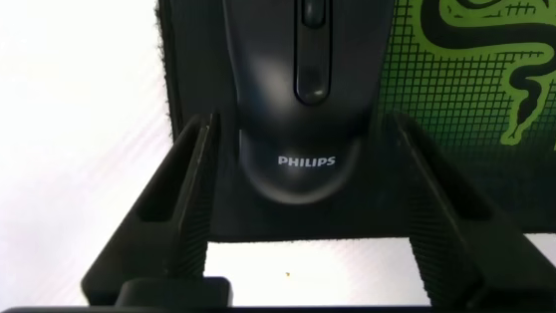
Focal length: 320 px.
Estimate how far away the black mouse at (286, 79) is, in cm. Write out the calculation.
Real size ≈ 4.8 cm
Edge pixels: (235, 79), (379, 79)
Size in pixels = 379 − 235 = 144 px
Distance from the camera = focal length × real size / size in pixels = 320 × 4.8 / 144 = 10.7 cm
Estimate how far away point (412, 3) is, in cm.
12.9
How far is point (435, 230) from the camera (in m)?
0.084
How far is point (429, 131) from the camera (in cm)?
15.1
